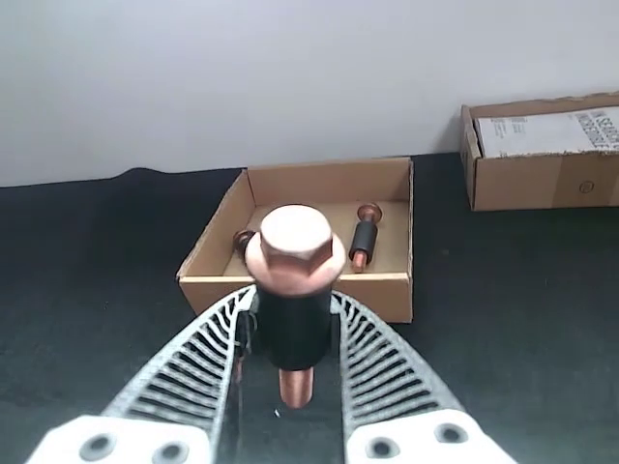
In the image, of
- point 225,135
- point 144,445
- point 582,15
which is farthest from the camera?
point 225,135

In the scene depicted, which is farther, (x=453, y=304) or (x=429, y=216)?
(x=429, y=216)

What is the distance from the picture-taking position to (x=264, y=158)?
52.0cm

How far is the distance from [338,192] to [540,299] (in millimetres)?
203

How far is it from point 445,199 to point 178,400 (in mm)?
367

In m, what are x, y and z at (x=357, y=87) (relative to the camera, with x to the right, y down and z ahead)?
(0.052, -0.145, 0.455)

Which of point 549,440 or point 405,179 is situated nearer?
point 549,440

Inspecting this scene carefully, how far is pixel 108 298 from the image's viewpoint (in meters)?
0.407

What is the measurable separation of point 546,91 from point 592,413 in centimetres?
31.7

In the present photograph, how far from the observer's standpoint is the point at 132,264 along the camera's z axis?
445mm

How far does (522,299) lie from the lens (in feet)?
0.978

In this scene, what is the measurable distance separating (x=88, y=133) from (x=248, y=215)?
249mm

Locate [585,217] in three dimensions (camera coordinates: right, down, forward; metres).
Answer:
(0.220, -0.008, 0.349)

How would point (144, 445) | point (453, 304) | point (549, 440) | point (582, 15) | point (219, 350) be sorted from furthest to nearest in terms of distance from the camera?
point (582, 15)
point (453, 304)
point (549, 440)
point (219, 350)
point (144, 445)

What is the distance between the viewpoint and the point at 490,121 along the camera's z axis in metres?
0.443

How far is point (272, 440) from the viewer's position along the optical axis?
0.835 ft

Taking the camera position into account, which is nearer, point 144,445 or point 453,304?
point 144,445

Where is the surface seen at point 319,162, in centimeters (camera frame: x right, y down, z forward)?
(1.2, -6.2, 42.3)

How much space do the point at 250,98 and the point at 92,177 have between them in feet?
0.831

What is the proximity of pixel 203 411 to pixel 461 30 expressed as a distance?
0.424 m

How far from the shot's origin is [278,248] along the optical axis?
0.333ft

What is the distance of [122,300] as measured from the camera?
400mm

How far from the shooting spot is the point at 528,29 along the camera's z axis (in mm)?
400
